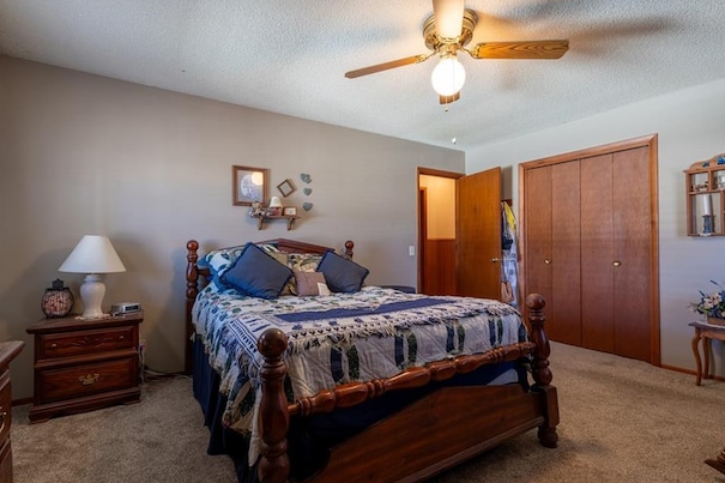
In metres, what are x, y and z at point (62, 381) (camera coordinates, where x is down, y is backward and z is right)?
(0.89, -2.23, -1.91)

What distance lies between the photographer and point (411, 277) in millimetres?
4391

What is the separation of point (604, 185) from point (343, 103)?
2.76 m

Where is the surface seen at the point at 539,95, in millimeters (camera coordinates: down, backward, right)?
(-1304, -3150, 1582)

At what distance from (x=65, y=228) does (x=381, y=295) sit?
7.93 feet

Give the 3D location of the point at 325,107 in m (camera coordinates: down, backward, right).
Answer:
(-1.29, -3.38, -0.36)

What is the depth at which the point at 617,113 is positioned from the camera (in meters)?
3.48

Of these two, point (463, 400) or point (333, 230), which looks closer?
point (463, 400)

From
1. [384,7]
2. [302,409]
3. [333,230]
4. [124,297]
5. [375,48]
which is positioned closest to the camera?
[302,409]

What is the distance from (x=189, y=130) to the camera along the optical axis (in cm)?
310

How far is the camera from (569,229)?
3.88m

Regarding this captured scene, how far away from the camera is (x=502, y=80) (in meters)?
2.86

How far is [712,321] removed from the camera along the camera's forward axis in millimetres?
2672

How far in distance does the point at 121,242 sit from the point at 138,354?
927 millimetres

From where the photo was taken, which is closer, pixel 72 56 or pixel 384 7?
pixel 384 7

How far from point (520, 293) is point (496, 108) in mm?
2177

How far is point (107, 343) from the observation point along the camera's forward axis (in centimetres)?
237

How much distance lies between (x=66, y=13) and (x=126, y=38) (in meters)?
0.30

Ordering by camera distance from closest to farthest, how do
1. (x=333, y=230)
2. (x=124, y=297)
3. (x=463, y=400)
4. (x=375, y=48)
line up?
(x=463, y=400) → (x=375, y=48) → (x=124, y=297) → (x=333, y=230)

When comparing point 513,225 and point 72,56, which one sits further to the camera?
point 513,225

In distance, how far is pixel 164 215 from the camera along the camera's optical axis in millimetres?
2978

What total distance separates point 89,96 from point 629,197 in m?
4.81

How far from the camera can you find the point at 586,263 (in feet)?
12.2
